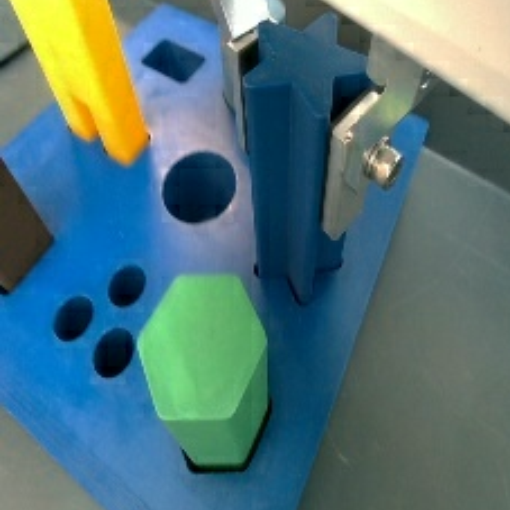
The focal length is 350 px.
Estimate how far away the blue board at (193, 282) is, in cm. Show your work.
Physical size ≈ 16.4 cm
Edge pixels: (55, 234), (354, 338)
Size in pixels = sqrt((354 - 55)^2 + (338 - 234)^2) = 317 px
Depth = focal length * physical size / size in pixels = 350 * 16.4 / 317 = 18.1 cm
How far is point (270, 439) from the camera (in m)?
0.15
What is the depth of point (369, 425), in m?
0.20
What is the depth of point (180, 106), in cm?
23.6
